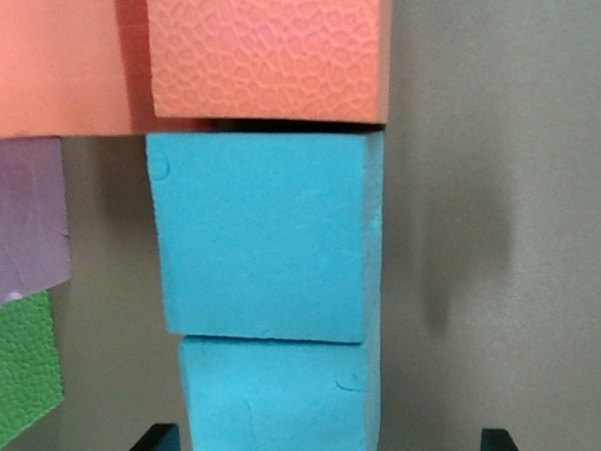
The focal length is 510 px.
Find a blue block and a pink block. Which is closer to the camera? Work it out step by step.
Blue block: at (268, 216), depth ≈ 14.0 cm
Pink block: at (4, 249), depth ≈ 18.0 cm
Depths: 14.0 < 18.0
Closer: blue block
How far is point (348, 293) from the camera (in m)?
0.144
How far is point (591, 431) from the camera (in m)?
0.211
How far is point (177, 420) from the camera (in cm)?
23.1
